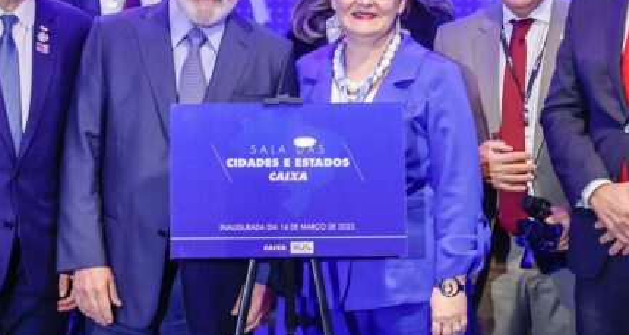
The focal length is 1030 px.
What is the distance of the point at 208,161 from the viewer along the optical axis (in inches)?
113

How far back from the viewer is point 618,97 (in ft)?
9.91

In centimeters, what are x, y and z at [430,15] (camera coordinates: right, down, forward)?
(49, -64, 431)

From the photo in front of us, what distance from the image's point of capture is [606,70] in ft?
10.00

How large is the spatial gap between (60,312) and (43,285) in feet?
0.48

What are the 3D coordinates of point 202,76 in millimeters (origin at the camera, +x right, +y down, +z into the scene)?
(-348, -283, 3243)

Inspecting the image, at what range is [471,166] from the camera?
127 inches

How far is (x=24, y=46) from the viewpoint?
3338 mm

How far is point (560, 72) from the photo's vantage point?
325cm

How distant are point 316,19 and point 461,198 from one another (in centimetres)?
131

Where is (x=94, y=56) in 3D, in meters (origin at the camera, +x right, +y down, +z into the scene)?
(-0.69, -0.35, 3.25)

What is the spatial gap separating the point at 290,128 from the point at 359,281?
2.07 feet

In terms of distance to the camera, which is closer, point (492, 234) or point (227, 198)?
point (227, 198)

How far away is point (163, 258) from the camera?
3.17 meters

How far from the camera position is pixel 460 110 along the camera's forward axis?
3.25m

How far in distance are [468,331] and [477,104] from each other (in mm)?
846

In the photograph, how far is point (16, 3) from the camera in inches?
131

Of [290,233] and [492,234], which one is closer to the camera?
[290,233]

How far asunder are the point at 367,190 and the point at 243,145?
0.37 metres

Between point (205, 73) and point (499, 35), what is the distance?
118 cm

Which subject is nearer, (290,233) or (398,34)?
(290,233)
